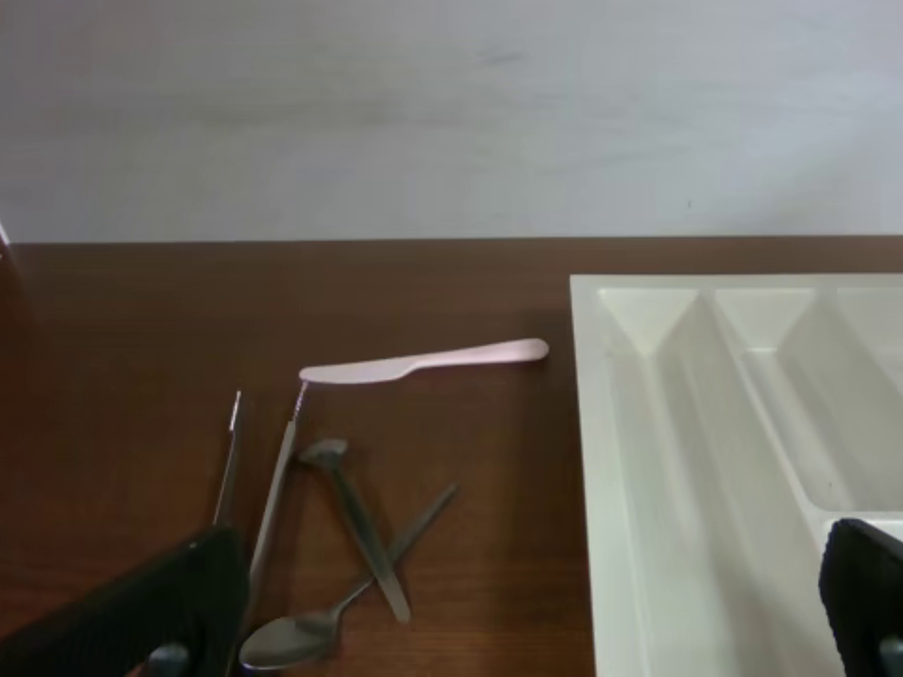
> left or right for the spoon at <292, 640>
Looks like left.
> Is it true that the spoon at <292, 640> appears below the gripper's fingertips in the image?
Yes.
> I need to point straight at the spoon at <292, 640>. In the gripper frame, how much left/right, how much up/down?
It's 105 millimetres to the left and 157 millimetres down.
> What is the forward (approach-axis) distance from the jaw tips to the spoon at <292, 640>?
105 millimetres in the pointing direction.
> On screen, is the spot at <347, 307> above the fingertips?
Yes.
